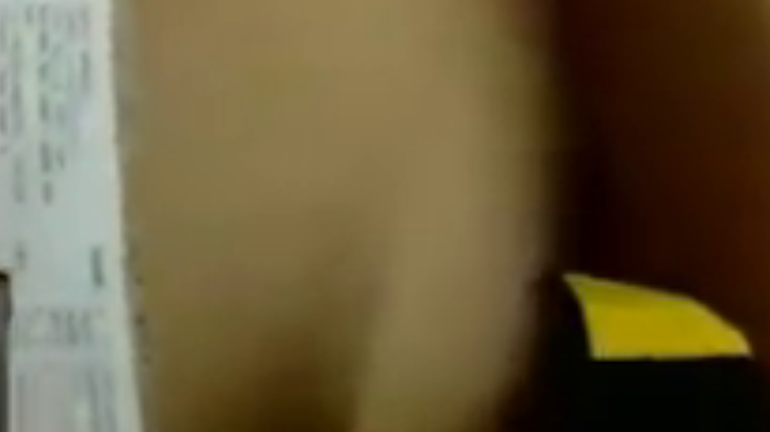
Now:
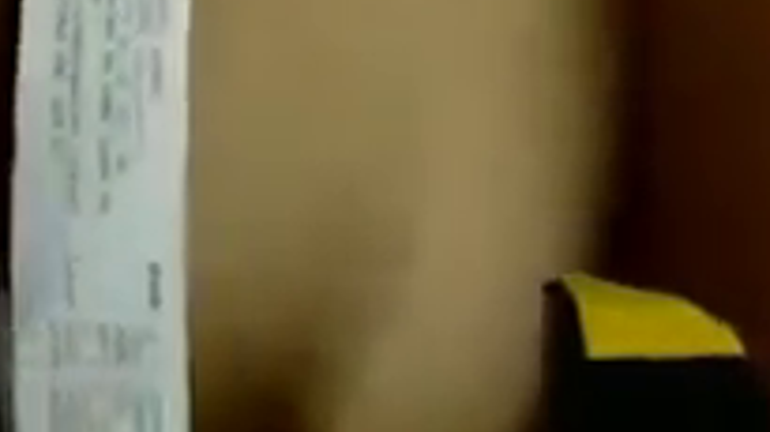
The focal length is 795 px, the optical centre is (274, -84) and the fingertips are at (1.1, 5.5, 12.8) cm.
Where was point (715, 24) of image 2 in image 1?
out of view
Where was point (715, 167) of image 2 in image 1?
[646, 113]
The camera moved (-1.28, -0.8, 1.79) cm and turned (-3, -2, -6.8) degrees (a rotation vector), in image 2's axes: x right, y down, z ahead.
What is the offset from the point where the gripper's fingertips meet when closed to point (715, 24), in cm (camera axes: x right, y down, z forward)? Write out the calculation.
Match in image 1: out of view, so can't triangulate
Estimated depth ≈ 16.0 cm
Right of the camera ≈ 10.0 cm
Down from the camera ≈ 2.5 cm
From the fingertips = (right, down, depth) - fingertips = (10.0, 2.5, 16.0) - (1.1, 5.5, 12.8) = (8.9, -3.0, 3.2) cm
Between the fingers? no
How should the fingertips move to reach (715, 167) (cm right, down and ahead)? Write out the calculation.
Match in image 1: (646, 113)
Lens distortion: too large to triangulate
Estimated depth ≈ 15.1 cm
Right of the camera ≈ 9.8 cm
Down from the camera ≈ 5.6 cm
From the fingertips = (right, down, depth) - fingertips = (9.8, 5.6, 15.1) - (1.1, 5.5, 12.8) = (8.7, 0.1, 2.3) cm
Between the fingers? no
